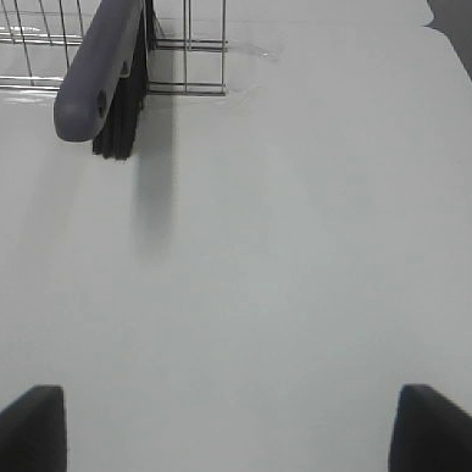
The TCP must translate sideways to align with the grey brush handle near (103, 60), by 7.5 centimetres to the left.
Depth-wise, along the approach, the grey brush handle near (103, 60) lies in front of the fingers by 31.6 centimetres.
